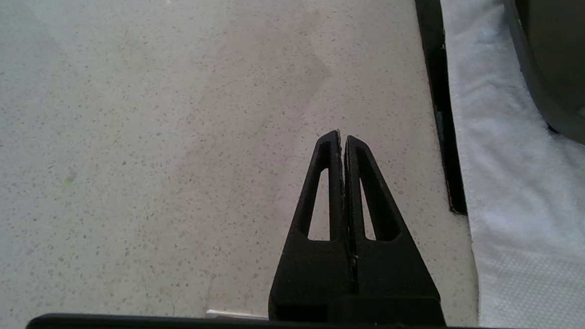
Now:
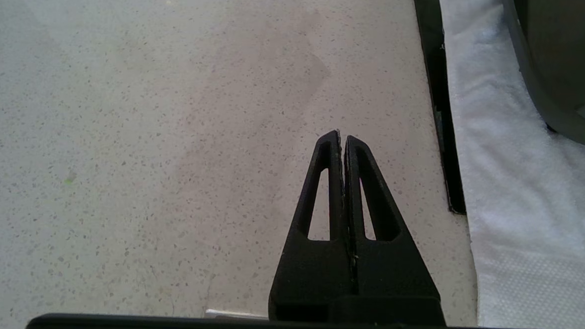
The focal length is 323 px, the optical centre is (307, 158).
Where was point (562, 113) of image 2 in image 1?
[564, 113]
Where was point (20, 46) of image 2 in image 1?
[20, 45]
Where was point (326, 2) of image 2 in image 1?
[327, 1]
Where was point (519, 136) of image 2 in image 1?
[520, 136]
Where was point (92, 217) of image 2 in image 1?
[92, 217]
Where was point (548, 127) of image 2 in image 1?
[549, 128]
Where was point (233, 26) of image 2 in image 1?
[234, 26]
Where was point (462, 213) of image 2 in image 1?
[463, 213]
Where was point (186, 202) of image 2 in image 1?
[187, 202]
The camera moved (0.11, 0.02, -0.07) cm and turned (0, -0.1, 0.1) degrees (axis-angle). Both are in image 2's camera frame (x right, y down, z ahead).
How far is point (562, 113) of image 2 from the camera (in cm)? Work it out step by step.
In image 1: (564, 113)
Lens distortion: small
With the camera's turn undone = (564, 113) rotated by (0, 0.1, -0.1) degrees = (565, 112)
Shift in x = 565 - 562 = 3 px, too small to triangulate
Depth by eye ≈ 30.4 cm
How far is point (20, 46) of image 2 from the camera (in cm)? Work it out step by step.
In image 1: (20, 45)
Lens distortion: small
With the camera's turn undone = (20, 45) rotated by (0, 0.1, -0.1) degrees = (21, 46)
Shift in x = 21 - 20 = 1 px, too small to triangulate
Depth by eye ≈ 40.9 cm
